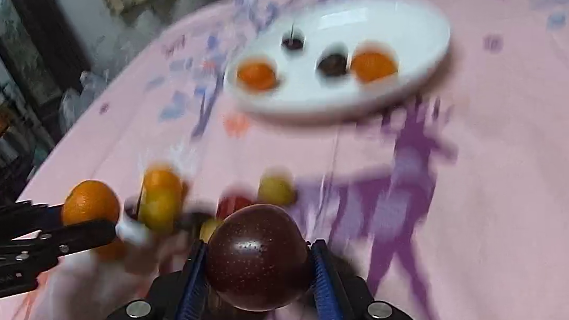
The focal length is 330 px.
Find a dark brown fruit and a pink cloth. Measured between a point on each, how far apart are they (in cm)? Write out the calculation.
Dark brown fruit: pixel (257, 256), depth ≈ 10.3 cm
Pink cloth: pixel (517, 201), depth ≈ 15.2 cm
Difference in the image plane ≈ 15.8 cm
Depth difference = 15.2 - 10.3 = 4.9 cm
Straight-line distance = √(difference in the image plane² + depth difference²) = √(15.8² + 4.9²) = 16.5 cm
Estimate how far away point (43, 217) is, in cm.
20.5
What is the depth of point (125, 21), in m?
1.316
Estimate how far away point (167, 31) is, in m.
0.744
